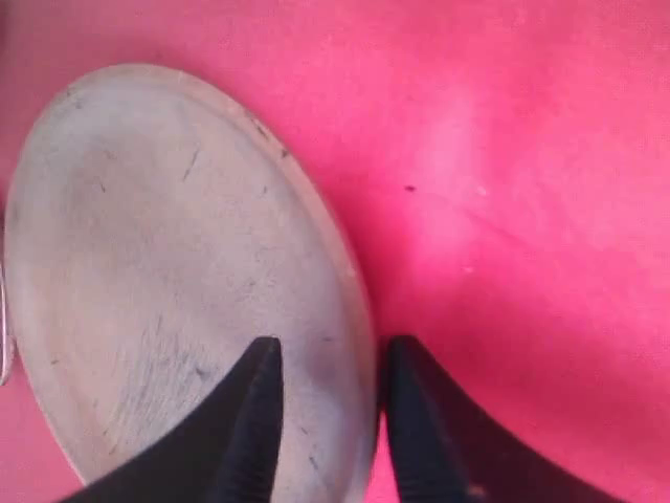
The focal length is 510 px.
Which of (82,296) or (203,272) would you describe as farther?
(82,296)

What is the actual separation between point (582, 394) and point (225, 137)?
3.65 inches

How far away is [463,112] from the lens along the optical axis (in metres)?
0.099

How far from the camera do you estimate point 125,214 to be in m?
0.149

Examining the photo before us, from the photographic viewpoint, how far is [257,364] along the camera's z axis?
10.0 centimetres

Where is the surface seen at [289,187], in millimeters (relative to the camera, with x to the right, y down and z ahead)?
(-10, -10, 115)

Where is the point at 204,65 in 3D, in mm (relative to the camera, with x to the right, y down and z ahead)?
(-33, -43, 133)

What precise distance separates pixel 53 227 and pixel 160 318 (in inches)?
2.04

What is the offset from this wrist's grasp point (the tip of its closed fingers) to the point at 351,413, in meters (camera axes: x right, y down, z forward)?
(0.003, 0.008, -0.003)

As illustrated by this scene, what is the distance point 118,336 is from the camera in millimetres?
163

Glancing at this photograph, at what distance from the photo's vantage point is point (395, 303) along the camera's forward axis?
0.116m

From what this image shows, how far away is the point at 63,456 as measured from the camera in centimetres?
21.7

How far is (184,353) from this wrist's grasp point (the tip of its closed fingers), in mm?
52

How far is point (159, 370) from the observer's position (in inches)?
6.10

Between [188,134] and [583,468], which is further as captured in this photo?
[188,134]

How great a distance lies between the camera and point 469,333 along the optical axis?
0.108m

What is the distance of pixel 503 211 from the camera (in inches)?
3.89

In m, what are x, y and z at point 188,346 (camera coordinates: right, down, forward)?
(-0.041, 0.032, 0.146)

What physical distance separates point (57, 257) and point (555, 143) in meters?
0.155

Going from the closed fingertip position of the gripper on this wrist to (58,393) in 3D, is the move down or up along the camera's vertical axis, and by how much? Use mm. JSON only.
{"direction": "down", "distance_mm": 23}

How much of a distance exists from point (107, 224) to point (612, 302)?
134mm

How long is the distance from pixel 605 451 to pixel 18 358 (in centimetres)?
22.4

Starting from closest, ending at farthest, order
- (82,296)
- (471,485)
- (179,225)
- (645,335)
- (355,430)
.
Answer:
(471,485) < (645,335) < (355,430) < (179,225) < (82,296)

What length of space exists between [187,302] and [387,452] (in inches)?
2.59

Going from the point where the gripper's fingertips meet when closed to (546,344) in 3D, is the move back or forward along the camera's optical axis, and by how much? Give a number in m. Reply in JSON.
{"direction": "back", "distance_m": 0.021}

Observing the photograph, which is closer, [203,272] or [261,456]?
[261,456]

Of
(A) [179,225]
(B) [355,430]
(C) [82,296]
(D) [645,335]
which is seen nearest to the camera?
(D) [645,335]
